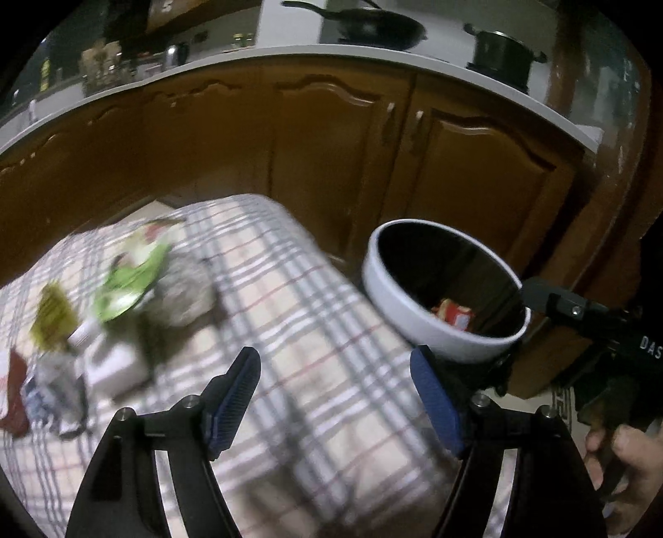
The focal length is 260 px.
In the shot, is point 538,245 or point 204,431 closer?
point 204,431

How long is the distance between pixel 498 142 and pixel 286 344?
0.571 m

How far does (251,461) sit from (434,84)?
0.658 m

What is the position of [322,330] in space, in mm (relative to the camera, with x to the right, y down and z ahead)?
(-7, 36, 195)

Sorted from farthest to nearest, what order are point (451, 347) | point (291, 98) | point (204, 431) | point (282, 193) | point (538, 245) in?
point (282, 193), point (291, 98), point (538, 245), point (451, 347), point (204, 431)

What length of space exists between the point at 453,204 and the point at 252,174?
0.632 metres

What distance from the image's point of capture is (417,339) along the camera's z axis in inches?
7.79

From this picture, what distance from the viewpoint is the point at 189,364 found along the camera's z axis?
0.555 ft

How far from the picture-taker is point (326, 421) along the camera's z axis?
0.499ft

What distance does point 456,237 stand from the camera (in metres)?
0.293

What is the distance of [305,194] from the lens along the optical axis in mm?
737

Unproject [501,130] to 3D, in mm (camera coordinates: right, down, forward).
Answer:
(363, -326, 384)

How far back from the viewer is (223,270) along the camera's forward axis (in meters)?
0.235

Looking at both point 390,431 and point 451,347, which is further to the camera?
point 451,347

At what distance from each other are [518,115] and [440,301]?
1.473 feet

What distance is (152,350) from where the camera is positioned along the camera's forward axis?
0.545 feet

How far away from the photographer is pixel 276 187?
77.1 centimetres
